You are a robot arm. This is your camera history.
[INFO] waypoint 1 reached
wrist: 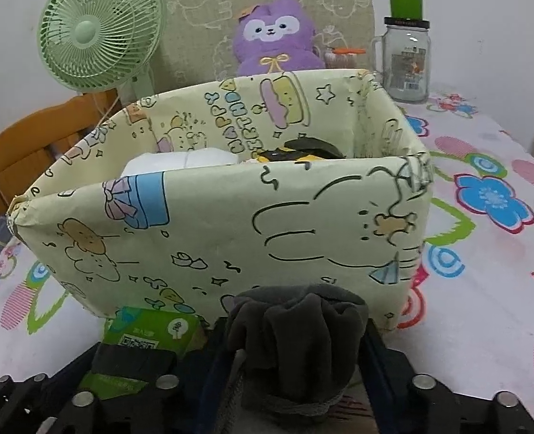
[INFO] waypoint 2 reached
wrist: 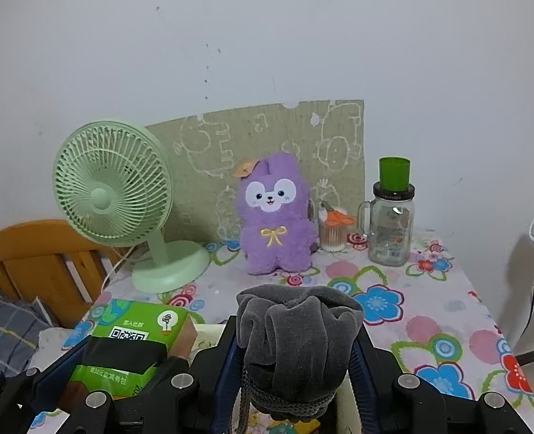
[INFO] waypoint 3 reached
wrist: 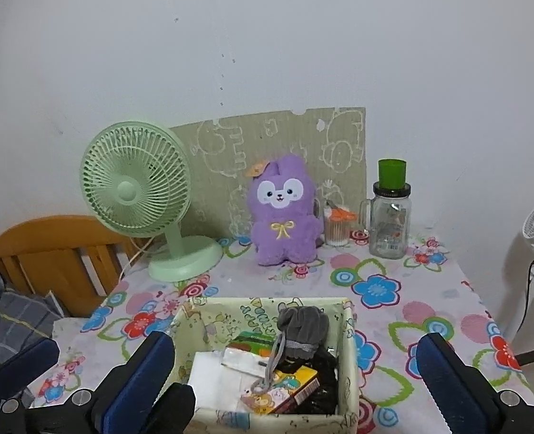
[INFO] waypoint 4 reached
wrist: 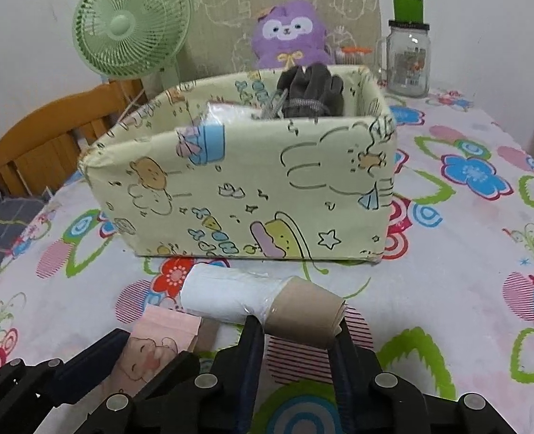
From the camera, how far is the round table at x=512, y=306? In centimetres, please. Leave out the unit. 13
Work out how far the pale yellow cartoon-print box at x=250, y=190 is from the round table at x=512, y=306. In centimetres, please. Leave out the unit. 18
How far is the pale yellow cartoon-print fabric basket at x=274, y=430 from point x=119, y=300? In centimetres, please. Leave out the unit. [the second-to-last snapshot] 46
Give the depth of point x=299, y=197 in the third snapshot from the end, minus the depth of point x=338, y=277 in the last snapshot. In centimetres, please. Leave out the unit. 34
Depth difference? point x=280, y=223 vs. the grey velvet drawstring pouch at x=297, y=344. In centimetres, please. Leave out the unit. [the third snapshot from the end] 41
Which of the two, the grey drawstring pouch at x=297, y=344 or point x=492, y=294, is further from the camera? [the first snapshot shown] point x=492, y=294
